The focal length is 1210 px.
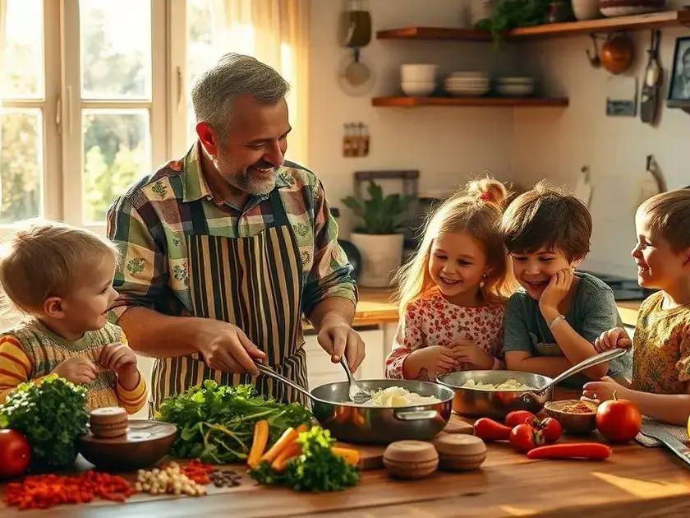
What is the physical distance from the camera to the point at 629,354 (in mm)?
2767

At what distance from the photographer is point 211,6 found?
14.9ft

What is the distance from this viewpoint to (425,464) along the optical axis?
6.62 feet

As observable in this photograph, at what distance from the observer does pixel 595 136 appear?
477 cm

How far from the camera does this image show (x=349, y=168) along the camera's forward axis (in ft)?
16.1

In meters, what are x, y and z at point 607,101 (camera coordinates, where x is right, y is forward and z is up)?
(1.02, 4.69, 0.61)

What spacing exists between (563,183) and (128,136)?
178cm

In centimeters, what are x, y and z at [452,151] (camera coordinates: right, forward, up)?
(46, 513, 46)

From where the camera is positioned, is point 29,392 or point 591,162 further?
point 591,162

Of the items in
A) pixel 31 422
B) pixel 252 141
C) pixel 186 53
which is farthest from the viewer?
pixel 186 53

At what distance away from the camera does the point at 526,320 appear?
8.96 feet

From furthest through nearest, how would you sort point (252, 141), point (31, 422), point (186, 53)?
point (186, 53)
point (252, 141)
point (31, 422)

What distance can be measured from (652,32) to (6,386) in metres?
2.95

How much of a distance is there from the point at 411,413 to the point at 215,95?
2.84ft

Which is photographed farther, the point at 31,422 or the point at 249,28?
the point at 249,28

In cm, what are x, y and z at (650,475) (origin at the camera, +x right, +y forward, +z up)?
(52, 206, -37)

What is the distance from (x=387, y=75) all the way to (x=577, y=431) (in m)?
2.87

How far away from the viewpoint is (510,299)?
9.06 ft

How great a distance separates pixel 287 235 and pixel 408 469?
3.10ft

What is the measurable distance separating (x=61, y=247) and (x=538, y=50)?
313 centimetres

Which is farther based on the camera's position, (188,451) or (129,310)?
(129,310)

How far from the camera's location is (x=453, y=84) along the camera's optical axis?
486cm

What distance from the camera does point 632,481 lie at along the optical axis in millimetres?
2030
